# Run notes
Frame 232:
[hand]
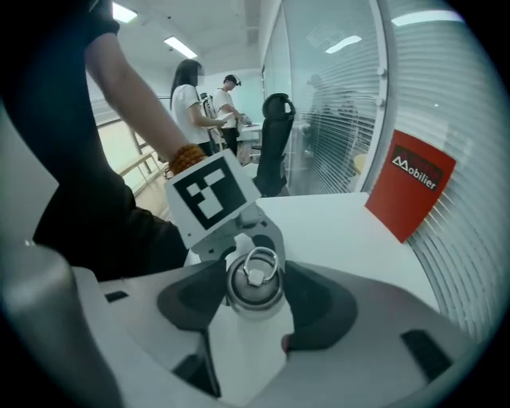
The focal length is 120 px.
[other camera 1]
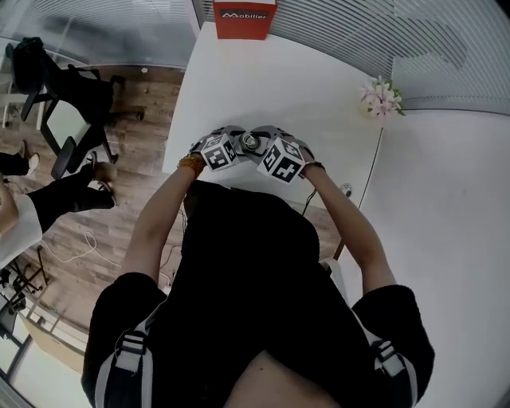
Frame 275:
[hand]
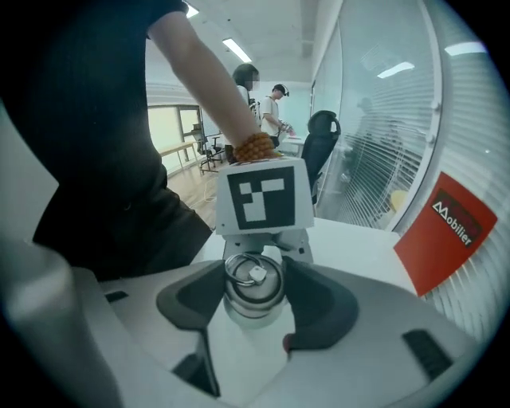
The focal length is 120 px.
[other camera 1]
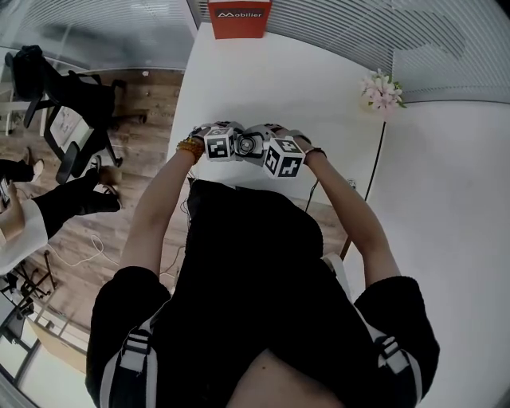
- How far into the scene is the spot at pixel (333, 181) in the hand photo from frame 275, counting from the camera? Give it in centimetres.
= 111.0
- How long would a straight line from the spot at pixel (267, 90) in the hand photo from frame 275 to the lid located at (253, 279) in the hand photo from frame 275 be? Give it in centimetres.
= 438.9
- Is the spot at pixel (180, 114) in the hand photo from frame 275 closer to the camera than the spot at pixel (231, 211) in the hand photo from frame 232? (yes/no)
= No
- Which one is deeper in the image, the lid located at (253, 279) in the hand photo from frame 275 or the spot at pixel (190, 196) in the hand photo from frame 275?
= spot at pixel (190, 196) in the hand photo from frame 275
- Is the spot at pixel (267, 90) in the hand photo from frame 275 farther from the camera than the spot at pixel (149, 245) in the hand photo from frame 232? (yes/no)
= Yes
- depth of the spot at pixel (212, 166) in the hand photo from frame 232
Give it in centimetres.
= 9.8
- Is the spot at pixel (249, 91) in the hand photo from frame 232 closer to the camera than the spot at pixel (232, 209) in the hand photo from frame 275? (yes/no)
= No
